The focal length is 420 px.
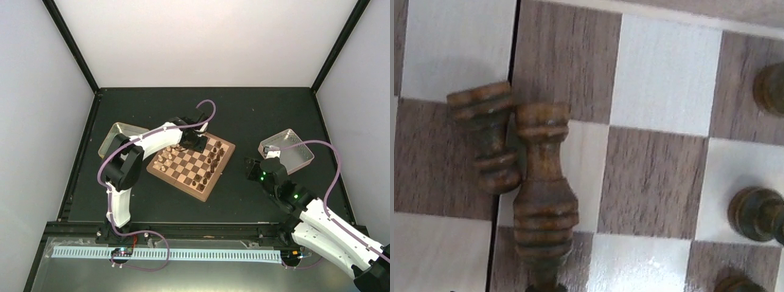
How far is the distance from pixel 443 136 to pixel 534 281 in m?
0.045

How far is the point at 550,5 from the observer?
11.3 centimetres

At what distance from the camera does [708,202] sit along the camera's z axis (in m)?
0.125

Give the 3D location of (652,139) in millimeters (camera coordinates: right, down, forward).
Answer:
(18, -1, 121)

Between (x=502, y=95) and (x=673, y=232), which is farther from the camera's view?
(x=673, y=232)

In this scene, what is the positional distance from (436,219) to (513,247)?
22 millimetres

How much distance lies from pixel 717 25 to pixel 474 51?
0.069 m

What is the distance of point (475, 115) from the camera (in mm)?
97

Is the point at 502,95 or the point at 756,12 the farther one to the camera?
the point at 756,12

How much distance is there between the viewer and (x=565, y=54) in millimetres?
114

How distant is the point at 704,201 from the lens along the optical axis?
0.410 feet

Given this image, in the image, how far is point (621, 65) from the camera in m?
0.118

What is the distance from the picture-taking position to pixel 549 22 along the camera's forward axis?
11.3 centimetres

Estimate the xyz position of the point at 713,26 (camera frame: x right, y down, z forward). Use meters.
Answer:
(0.035, -0.034, 0.124)

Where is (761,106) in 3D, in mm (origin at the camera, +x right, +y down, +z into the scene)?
(49, -11, 126)

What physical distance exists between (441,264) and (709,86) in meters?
0.091

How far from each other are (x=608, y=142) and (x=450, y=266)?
5.6 cm

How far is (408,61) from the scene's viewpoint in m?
0.105

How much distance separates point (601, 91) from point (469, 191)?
0.045 metres

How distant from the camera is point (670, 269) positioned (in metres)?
0.123
